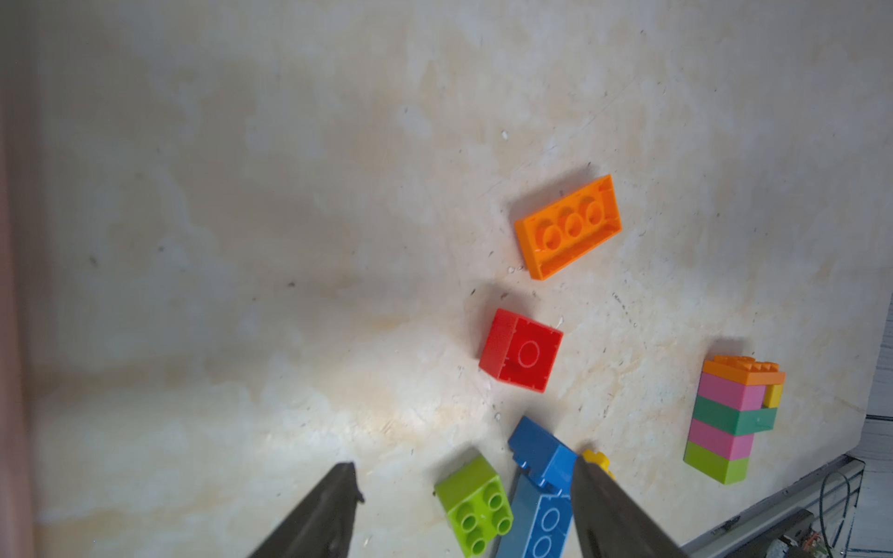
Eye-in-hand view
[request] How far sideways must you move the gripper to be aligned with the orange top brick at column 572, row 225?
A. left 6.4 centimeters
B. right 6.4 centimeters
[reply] B
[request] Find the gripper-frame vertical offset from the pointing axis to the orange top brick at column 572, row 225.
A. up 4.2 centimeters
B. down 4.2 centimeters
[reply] A
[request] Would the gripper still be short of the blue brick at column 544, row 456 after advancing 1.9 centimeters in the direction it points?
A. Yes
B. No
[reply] A
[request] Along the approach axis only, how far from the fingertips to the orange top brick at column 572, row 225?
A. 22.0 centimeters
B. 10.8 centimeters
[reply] B
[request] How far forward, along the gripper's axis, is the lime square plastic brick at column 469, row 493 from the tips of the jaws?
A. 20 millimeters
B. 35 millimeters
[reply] B
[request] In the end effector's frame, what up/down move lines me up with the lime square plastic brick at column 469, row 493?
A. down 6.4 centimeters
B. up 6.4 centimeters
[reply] A
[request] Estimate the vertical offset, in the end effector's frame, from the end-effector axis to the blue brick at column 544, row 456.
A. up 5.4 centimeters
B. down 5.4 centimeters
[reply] B
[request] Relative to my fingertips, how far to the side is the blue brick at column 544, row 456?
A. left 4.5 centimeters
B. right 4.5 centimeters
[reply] B
